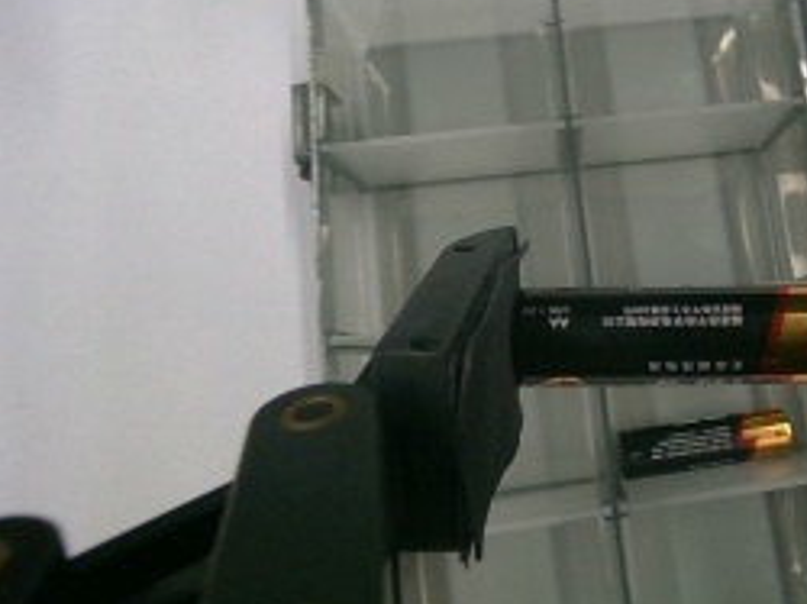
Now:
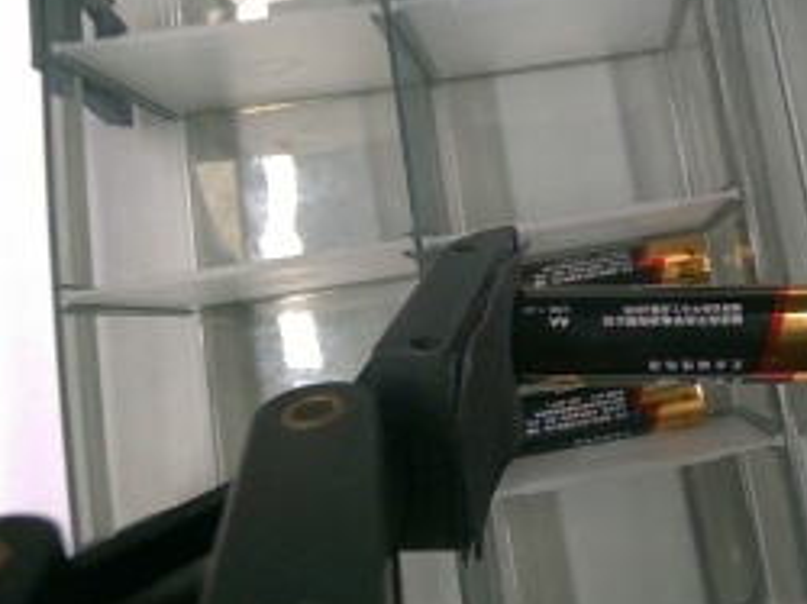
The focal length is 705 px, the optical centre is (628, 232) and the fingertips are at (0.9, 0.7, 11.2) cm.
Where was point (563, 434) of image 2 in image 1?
[680, 460]
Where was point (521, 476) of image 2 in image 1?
[644, 495]
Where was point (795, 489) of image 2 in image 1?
out of view
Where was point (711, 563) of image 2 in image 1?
[788, 571]
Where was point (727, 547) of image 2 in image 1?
[801, 558]
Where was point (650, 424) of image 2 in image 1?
[748, 454]
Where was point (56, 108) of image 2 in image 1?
[315, 193]
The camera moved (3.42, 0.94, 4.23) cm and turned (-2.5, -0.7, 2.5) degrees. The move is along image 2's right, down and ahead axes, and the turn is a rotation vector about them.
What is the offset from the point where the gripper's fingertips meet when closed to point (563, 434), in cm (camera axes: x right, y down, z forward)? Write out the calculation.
Same point in image 1: (680, 460)
Lens distortion: small
With the camera's turn undone = (680, 460) rotated by (2.5, 0.7, -2.5) degrees = (697, 424)
Shift in x = 697 − 563 = 134 px
Pixels from centre = 697 − 628 = 69 px
Depth = (focal length × move right − pixels from centre × move ahead) / shift = (705 × 3.42 − 69 × 4.23) / 134 = (2411.1 − 291.87) / 134 = 2119.23 / 134 = 15.8 cm
Right of the camera = (x − centre x) × depth / focal length = (563 − 628) × 15.8 / 705 = -1.5 cm
Down from the camera = (y − centre y) × depth / focal length = (434 − 232) × 15.8 / 705 = 4.5 cm
Offset = (right, down, depth) − fingertips = (-1.5, 4.5, 15.8) − (0.9, 0.7, 11.2) = (-2.4, 3.8, 4.6) cm
Between the fingers? no
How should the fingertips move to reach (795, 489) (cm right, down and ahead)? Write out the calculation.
Same point in image 1: out of view, so can't triangulate
Depth by eye ≈ 13.2 cm
Right of the camera = (x − centre x) × depth / focal length = (795 − 628) × 13.2 / 705 = 3.1 cm
Down from the camera = (y − centre y) × depth / focal length = (489 − 232) × 13.2 / 705 = 4.8 cm
Offset = (right, down, depth) − fingertips = (3.1, 4.8, 13.2) − (0.9, 0.7, 11.2) = (2.2, 4.1, 2.0) cm
Between the fingers? no
